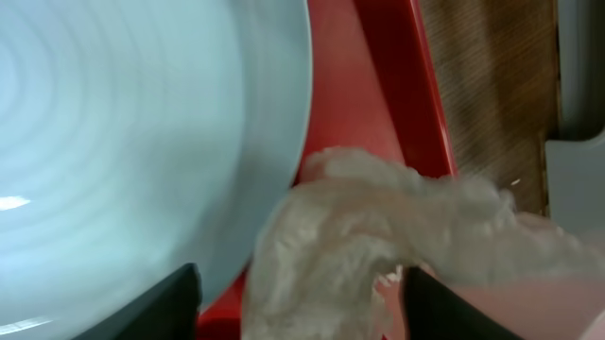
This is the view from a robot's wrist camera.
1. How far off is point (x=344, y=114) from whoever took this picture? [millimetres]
It's roughly 128mm from the lens.
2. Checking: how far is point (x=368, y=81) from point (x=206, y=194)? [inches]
approx 3.1in
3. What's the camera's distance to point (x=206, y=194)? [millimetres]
It's roughly 109mm from the lens.
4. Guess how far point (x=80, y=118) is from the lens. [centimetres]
8.9cm.
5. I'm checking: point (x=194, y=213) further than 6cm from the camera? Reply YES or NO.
YES
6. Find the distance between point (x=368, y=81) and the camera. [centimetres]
Estimated at 12.9cm.
